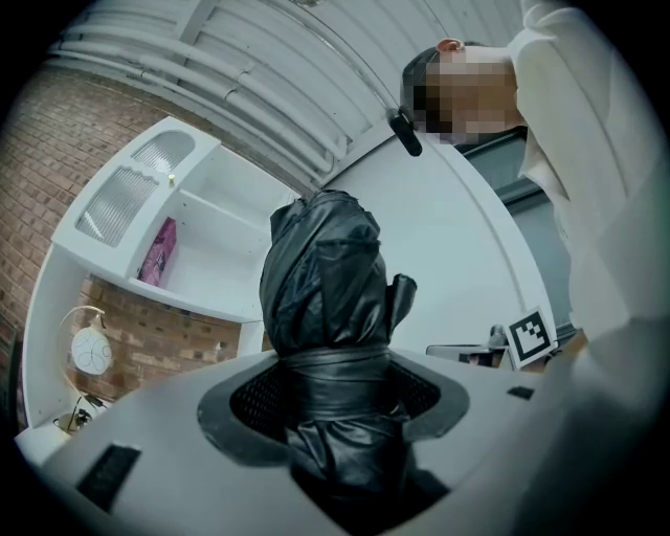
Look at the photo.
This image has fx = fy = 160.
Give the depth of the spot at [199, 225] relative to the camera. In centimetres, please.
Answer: 52.0 centimetres
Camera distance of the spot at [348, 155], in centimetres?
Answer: 129.0 centimetres
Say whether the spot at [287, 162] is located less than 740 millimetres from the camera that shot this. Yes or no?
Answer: no
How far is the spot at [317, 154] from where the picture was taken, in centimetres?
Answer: 113.6 centimetres
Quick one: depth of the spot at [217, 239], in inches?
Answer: 23.9 inches
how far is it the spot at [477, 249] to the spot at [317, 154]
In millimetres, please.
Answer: 1293 millimetres
